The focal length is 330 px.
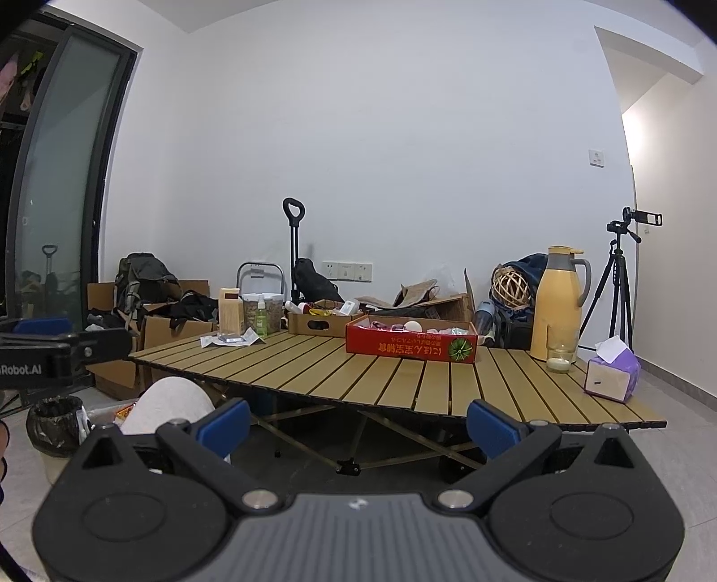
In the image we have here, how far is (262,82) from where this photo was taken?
161.9cm

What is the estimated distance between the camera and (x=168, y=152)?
1835 millimetres

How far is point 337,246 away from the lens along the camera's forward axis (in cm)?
166.1

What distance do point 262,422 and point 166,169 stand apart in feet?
6.809

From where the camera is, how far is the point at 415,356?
81.5 centimetres

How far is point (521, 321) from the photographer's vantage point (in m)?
1.242

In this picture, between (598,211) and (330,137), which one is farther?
(330,137)

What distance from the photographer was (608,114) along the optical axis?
1.170 metres

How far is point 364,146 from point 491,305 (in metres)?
1.036

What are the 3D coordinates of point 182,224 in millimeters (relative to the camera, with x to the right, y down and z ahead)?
(-1145, -632, 1864)

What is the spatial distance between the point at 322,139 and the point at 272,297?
3.450ft

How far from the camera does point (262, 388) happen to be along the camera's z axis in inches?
23.05

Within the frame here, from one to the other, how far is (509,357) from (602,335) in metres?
0.950

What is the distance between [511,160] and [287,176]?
1.172 m

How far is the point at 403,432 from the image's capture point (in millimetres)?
593

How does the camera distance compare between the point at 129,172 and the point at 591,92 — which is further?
the point at 129,172

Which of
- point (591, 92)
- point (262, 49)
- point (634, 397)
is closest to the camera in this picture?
point (634, 397)

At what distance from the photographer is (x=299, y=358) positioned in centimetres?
79.1

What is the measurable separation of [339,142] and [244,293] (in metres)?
0.986

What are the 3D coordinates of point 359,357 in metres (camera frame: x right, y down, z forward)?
(-0.003, 0.085, 0.821)

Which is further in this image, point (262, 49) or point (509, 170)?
point (262, 49)

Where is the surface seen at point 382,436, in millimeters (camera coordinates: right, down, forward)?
(46, 240, 679)

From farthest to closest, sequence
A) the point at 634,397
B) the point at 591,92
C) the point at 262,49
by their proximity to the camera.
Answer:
the point at 262,49 > the point at 591,92 > the point at 634,397
